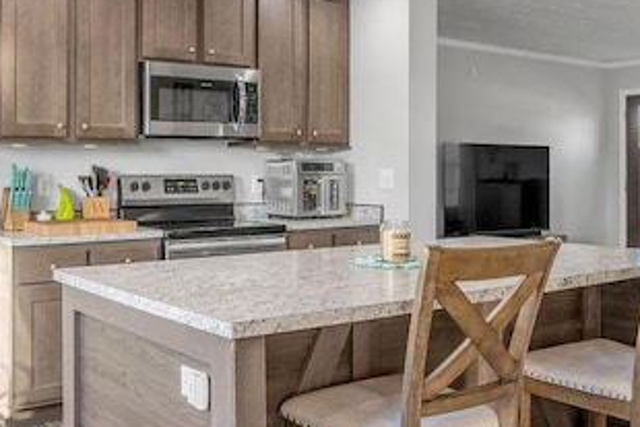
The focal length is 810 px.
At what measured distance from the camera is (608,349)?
8.52 feet

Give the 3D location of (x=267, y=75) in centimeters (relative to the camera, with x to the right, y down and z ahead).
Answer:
(-33, -85, 493)

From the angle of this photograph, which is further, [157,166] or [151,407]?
[157,166]

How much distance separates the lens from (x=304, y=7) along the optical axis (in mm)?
5084

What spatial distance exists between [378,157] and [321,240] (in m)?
0.69

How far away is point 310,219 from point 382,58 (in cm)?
111

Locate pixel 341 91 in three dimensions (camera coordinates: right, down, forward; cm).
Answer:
(14, -80, 526)

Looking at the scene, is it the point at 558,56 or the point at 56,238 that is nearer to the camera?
the point at 56,238

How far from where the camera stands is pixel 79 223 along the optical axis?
4088 mm

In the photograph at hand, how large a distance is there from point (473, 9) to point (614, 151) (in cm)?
366

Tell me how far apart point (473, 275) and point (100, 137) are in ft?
10.0

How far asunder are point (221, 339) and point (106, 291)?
530 mm

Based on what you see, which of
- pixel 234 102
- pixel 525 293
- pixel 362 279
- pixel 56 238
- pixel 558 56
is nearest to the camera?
pixel 525 293

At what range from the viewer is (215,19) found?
4.69 metres

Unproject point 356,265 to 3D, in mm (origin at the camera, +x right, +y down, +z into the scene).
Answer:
(111, 160, 2513)

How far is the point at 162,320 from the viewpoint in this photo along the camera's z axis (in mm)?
1853

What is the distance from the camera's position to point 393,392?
82.0 inches

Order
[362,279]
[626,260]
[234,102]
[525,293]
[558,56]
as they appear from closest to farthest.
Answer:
[525,293] < [362,279] < [626,260] < [234,102] < [558,56]

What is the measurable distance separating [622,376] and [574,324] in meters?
0.59

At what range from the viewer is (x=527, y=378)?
2.48 metres

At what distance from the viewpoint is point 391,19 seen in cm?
503

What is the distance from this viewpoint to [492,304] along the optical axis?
239cm

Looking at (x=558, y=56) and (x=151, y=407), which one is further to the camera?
(x=558, y=56)
